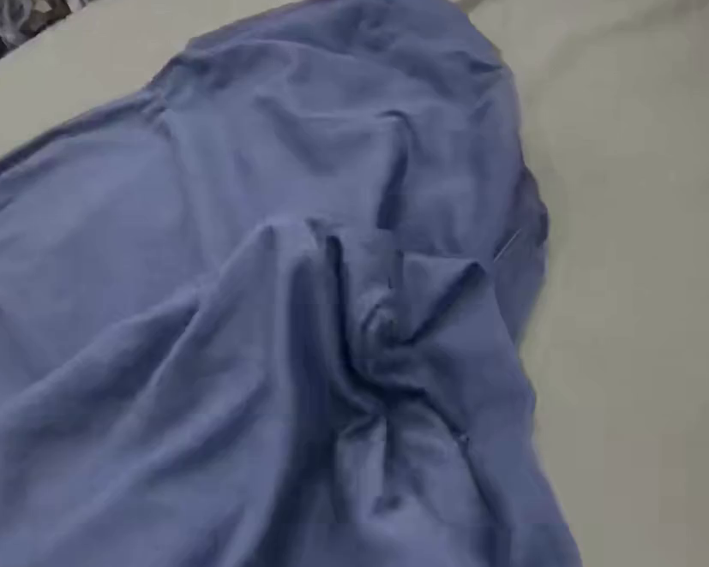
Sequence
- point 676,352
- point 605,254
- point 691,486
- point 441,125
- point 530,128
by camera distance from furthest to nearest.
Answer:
point 441,125 > point 530,128 > point 605,254 > point 676,352 > point 691,486

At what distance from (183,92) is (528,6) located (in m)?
0.273

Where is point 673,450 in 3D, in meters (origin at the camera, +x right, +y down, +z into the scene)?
(0.094, 0.045, 0.117)

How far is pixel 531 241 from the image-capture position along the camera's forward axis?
175mm

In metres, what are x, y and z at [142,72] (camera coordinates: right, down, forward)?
(-0.206, -0.213, 0.433)

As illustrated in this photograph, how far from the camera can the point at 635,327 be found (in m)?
0.146

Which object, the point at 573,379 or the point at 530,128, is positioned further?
the point at 530,128

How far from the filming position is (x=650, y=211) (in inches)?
6.97

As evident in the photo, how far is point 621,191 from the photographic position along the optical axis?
0.187 metres

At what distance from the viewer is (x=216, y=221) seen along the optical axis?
27.7cm

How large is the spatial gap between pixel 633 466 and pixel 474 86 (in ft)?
0.743

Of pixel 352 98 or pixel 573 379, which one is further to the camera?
pixel 352 98

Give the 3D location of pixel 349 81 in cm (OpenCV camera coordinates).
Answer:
(-0.7, -13.9, 32.3)

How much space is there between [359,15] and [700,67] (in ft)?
0.716

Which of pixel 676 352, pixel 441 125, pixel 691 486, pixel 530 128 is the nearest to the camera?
pixel 691 486

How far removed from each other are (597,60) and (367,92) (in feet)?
0.476

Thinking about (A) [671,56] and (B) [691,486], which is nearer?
(B) [691,486]

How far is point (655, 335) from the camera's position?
0.466ft

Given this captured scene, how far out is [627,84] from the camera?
0.242 meters

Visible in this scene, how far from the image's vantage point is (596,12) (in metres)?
0.314

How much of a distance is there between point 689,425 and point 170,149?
0.362 metres

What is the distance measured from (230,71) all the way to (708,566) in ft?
1.360

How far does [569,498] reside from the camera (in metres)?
0.118
